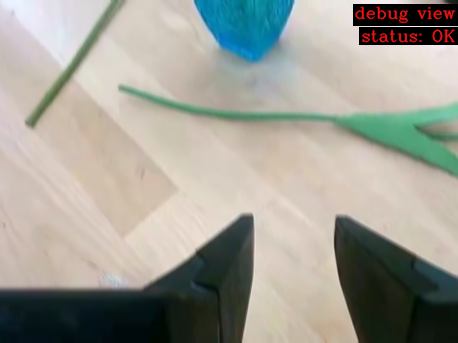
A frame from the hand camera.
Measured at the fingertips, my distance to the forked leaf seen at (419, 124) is sixteen centimetres.
